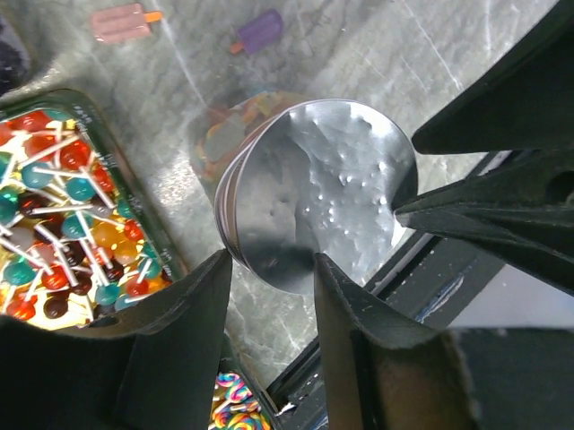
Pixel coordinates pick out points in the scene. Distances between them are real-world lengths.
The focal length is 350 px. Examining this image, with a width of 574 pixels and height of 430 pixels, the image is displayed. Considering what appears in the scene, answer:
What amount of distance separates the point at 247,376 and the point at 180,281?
0.181 meters

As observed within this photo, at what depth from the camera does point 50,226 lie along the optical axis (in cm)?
19.3

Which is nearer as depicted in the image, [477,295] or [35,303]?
[35,303]

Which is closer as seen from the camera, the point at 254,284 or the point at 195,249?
the point at 195,249

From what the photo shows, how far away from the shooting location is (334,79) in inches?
9.24

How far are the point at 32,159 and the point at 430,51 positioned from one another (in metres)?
0.261

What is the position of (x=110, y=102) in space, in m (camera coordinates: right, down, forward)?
(-0.097, -0.063, 0.192)

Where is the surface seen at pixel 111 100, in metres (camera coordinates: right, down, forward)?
(-0.096, -0.064, 0.192)

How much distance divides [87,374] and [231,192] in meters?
0.088

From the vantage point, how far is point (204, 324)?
102mm

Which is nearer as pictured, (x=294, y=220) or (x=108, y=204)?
(x=294, y=220)

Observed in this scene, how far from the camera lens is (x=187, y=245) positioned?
246 millimetres

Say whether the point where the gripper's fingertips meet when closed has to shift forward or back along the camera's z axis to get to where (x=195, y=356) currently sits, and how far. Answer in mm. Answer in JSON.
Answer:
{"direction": "back", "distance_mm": 56}

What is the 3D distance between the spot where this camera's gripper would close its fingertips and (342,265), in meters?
0.031

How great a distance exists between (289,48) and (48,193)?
16.1cm

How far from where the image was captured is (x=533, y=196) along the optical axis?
0.306 feet

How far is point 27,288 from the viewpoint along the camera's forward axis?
20.5 centimetres

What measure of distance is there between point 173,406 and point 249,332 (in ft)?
0.772

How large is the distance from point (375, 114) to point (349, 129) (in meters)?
0.012

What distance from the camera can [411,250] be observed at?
341mm

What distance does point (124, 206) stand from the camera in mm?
200

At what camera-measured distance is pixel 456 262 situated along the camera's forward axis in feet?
1.203

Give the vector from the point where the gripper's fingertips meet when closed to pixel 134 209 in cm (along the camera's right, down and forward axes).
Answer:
(-6.8, -2.2, 2.2)

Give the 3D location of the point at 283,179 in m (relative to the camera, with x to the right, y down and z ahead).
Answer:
(-0.001, -0.014, 0.132)

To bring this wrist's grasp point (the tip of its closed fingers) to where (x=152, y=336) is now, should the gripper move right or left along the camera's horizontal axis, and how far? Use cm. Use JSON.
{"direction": "left", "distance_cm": 1.8}

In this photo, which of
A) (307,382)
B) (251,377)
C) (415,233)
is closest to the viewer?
(251,377)

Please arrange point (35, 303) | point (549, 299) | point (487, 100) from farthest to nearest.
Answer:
point (549, 299) > point (35, 303) > point (487, 100)
